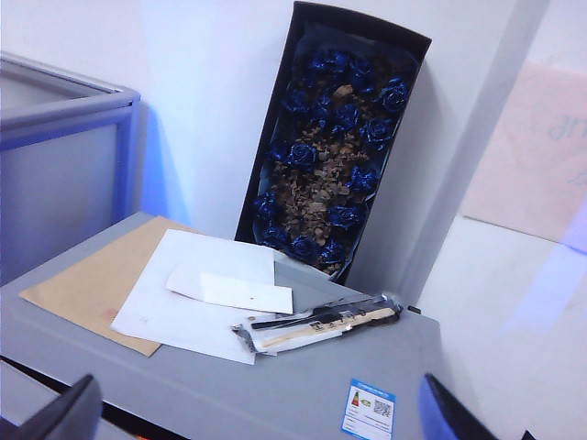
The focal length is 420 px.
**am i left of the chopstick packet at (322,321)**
yes

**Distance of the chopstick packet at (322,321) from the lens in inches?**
I'd say 18.4 inches.

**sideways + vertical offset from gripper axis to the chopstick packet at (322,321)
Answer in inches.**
Shift 1.2 inches right and 10.2 inches down.

